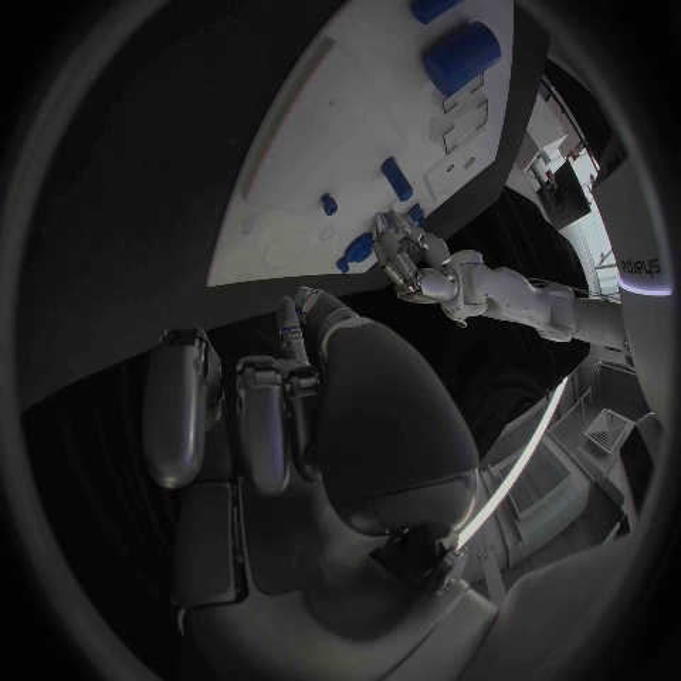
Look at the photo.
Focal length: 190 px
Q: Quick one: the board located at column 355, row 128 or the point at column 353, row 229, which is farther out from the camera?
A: The point at column 353, row 229.
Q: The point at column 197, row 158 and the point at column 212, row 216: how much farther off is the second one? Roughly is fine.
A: I'd say 45 mm.
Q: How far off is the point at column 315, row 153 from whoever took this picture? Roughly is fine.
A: Approximately 114 mm.
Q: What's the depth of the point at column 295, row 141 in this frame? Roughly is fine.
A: It's 97 mm away.
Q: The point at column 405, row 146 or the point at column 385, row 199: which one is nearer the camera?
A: The point at column 405, row 146 is closer to the camera.
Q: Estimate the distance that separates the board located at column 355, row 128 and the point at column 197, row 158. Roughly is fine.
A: Straight line: 111 mm.
